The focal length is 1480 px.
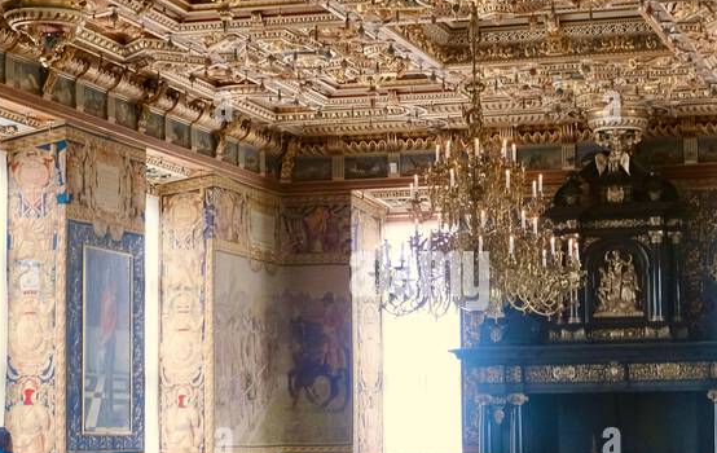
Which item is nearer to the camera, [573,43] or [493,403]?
[573,43]

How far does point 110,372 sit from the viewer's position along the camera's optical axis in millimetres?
19343

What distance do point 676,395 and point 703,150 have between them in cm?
381

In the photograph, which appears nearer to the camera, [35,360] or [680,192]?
[35,360]

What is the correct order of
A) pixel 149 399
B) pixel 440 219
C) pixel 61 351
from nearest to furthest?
1. pixel 440 219
2. pixel 61 351
3. pixel 149 399

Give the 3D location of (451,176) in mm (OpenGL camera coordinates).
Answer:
(908, 484, -14496)

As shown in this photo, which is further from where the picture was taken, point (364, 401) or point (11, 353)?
point (364, 401)

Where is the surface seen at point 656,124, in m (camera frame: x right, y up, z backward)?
(4.61, 1.57, -22.84)

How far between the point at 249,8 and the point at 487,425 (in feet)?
28.2

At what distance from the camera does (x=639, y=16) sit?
17.8 meters

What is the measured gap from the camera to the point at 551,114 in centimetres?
2307

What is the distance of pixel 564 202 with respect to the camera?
2292 centimetres

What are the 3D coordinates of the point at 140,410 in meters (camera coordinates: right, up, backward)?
(-2.95, -2.50, -19.99)

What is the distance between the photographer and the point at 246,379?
2316 cm

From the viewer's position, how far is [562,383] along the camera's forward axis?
22368mm

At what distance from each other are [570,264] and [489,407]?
5095mm

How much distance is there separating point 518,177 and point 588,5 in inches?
107

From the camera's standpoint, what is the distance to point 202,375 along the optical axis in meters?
22.1

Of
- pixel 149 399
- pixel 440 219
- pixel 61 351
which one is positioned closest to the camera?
pixel 440 219

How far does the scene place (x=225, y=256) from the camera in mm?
22740

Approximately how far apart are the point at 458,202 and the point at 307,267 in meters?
10.2

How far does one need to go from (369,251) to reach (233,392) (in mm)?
3894

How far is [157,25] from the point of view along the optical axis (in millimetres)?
17535
